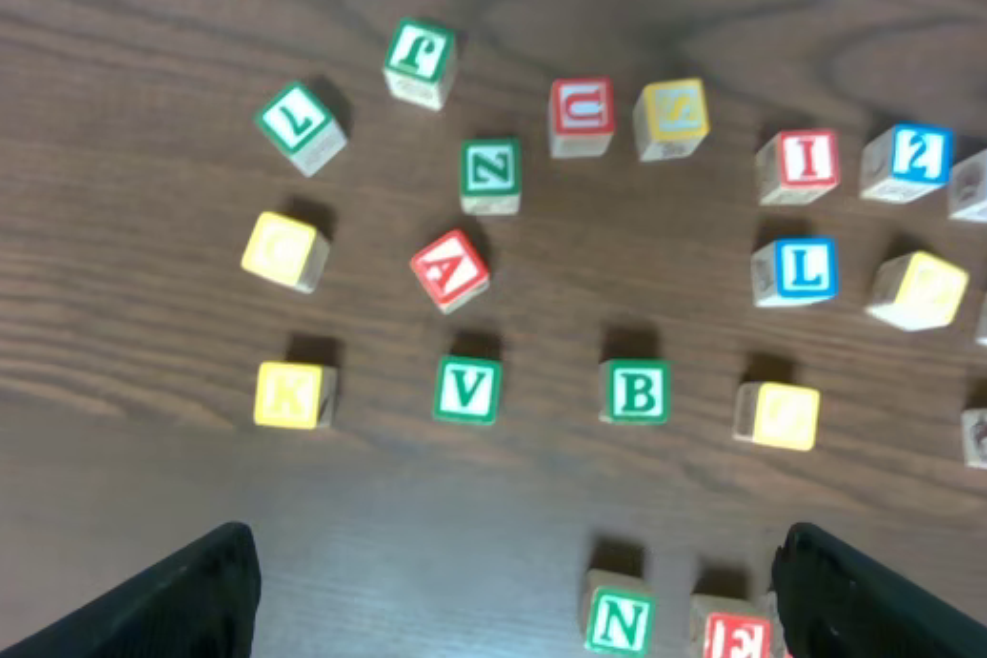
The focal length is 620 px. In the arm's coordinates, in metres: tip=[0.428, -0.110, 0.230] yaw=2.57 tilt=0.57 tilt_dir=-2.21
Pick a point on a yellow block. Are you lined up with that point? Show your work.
Yellow block: pixel (284, 237)
Going straight down, the gripper lands at: (490, 456)
Offset right in the picture ~ -0.103 m
Offset up in the picture ~ 0.108 m
Picture right, in the arm's axes = (cos(yaw), sin(yaw)) = (cos(2.57), sin(2.57)) = (-0.841, 0.541)
Picture up, in the arm's axes = (-sin(yaw), cos(yaw)) = (-0.541, -0.841)
Move = offset right * picture right + offset up * picture up = -0.103 * (-0.841, 0.541) + 0.108 * (-0.541, -0.841) = (0.028, -0.147) m
Goal = tip + move = (0.428, -0.110) + (0.028, -0.147) = (0.456, -0.257) m
Length of the move = sqrt(0.028**2 + (-0.147)**2) = 0.150 m
Lined up (within 0.02 m)? 0.150 >= 0.02, so no
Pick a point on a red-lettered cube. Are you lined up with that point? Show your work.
Red-lettered cube: pixel (450, 267)
Going straight down, the gripper lands at: (490, 456)
Offset right in the picture ~ -0.021 m
Offset up in the picture ~ 0.094 m
Picture right, in the arm's axes = (cos(yaw), sin(yaw)) = (cos(2.57), sin(2.57)) = (-0.841, 0.541)
Picture up, in the arm's axes = (-sin(yaw), cos(yaw)) = (-0.541, -0.841)
Move = offset right * picture right + offset up * picture up = -0.021 * (-0.841, 0.541) + 0.094 * (-0.541, -0.841) = (-0.033, -0.090) m
Goal = tip + move = (0.428, -0.110) + (-0.033, -0.090) = (0.395, -0.200) m
Length of the move = sqrt((-0.033)**2 + (-0.090)**2) = 0.096 m
Lined up (within 0.02 m)? 0.096 >= 0.02, so no
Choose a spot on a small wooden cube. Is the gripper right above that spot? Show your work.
Small wooden cube: pixel (298, 123)
Going straight down, the gripper lands at: (490, 456)
Offset right in the picture ~ -0.099 m
Offset up in the picture ~ 0.167 m
Picture right, in the arm's axes = (cos(yaw), sin(yaw)) = (cos(2.57), sin(2.57)) = (-0.841, 0.541)
Picture up, in the arm's axes = (-sin(yaw), cos(yaw)) = (-0.541, -0.841)
Move = offset right * picture right + offset up * picture up = -0.099 * (-0.841, 0.541) + 0.167 * (-0.541, -0.841) = (-0.007, -0.194) m
Goal = tip + move = (0.428, -0.110) + (-0.007, -0.194) = (0.421, -0.304) m
Length of the move = sqrt((-0.007)**2 + (-0.194)**2) = 0.194 m
Lined up (within 0.02 m)? 0.194 >= 0.02, so no
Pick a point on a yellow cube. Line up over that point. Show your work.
Yellow cube: pixel (776, 407)
Going straight down, the gripper lands at: (490, 456)
Offset right in the picture ~ 0.140 m
Offset up in the picture ~ 0.026 m
Picture right, in the arm's axes = (cos(yaw), sin(yaw)) = (cos(2.57), sin(2.57)) = (-0.841, 0.541)
Picture up, in the arm's axes = (-sin(yaw), cos(yaw)) = (-0.541, -0.841)
Move = offset right * picture right + offset up * picture up = 0.140 * (-0.841, 0.541) + 0.026 * (-0.541, -0.841) = (-0.132, 0.054) m
Goal = tip + move = (0.428, -0.110) + (-0.132, 0.054) = (0.296, -0.056) m
Length of the move = sqrt((-0.132)**2 + 0.054**2) = 0.143 m
Lined up to begin with (within 0.02 m)? 0.143 >= 0.02, so no
